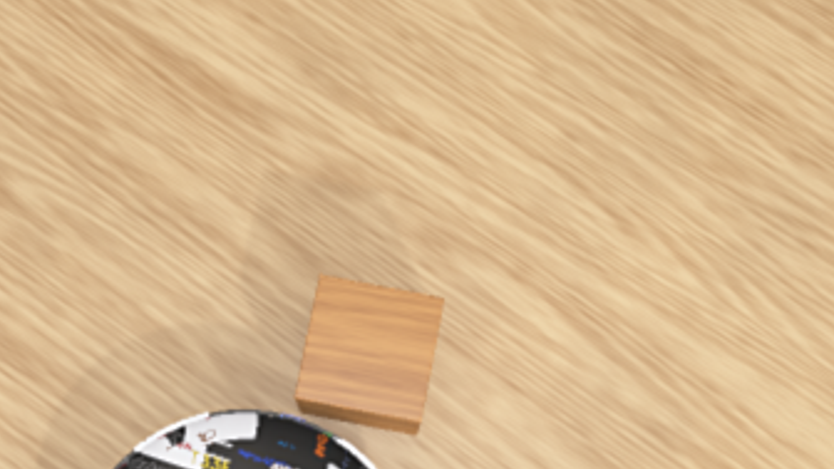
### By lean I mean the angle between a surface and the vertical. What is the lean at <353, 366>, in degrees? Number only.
90

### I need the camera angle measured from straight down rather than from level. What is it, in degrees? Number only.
14

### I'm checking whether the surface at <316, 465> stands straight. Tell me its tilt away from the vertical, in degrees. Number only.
47

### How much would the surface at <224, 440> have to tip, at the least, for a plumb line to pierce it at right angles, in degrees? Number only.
49

